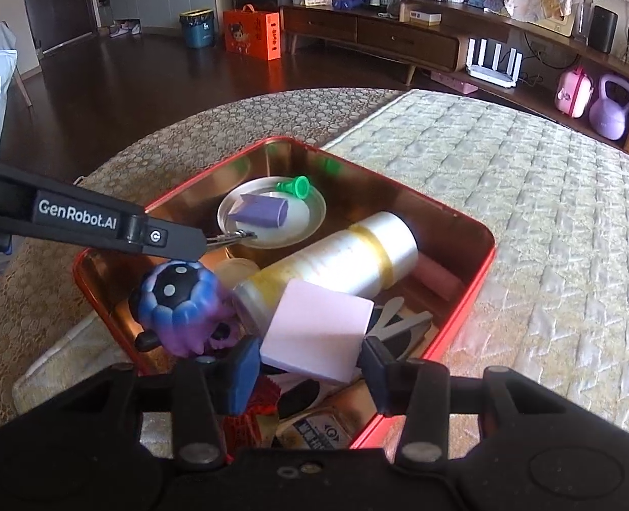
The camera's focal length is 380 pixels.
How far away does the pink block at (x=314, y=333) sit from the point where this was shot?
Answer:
5.8 in
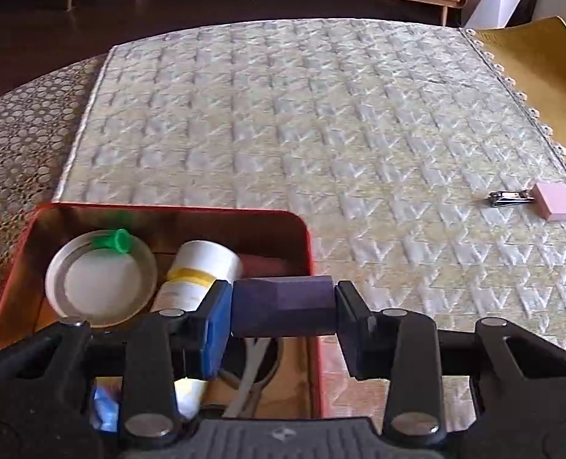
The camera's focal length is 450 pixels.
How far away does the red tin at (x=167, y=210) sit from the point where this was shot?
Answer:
11.1 in
